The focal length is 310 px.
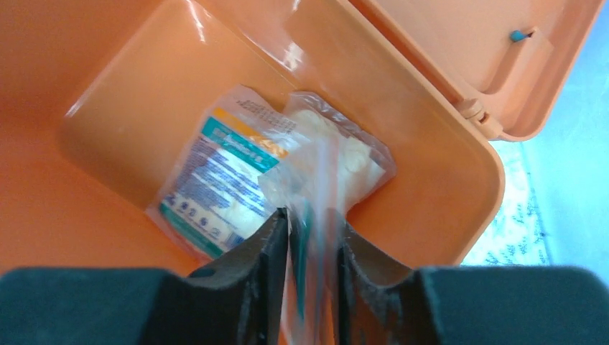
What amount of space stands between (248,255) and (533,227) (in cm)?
32.1

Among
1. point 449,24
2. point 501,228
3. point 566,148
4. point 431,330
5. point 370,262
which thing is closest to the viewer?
point 431,330

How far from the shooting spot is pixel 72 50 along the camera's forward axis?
0.568ft

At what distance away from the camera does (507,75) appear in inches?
6.45

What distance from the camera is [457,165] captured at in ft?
0.523

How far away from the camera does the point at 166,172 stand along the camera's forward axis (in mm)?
223

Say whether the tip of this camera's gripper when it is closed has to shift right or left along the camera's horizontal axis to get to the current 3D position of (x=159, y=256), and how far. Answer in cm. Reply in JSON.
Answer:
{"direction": "left", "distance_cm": 8.8}

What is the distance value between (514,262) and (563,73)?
0.690ft

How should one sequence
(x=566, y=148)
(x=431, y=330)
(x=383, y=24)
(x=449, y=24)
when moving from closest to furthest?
(x=431, y=330) → (x=383, y=24) → (x=449, y=24) → (x=566, y=148)

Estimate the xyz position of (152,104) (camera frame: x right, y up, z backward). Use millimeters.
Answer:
(-109, 50, -218)

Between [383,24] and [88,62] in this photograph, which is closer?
[383,24]

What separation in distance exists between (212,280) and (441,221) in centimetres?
13.0

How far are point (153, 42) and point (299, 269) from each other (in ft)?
0.621

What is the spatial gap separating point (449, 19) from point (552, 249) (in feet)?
0.896

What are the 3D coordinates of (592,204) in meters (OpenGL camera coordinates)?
(0.242, -0.024, -0.261)

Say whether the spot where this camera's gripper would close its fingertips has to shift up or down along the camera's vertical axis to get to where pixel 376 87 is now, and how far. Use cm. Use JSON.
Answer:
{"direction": "up", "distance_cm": 6.4}

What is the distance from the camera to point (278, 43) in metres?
0.209

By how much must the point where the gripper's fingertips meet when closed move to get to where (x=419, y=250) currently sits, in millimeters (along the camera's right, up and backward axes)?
(59, -20, -11)

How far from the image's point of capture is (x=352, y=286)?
68 millimetres

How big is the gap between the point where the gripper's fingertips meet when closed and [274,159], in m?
0.063

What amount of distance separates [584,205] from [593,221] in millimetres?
15

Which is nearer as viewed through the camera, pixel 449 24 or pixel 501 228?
pixel 449 24

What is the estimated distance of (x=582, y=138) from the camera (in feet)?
0.807

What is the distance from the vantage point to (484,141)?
134 millimetres

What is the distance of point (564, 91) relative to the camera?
0.805 ft

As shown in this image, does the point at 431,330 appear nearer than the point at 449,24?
Yes

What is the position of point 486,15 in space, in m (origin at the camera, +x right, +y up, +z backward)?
(0.101, 0.091, -0.174)
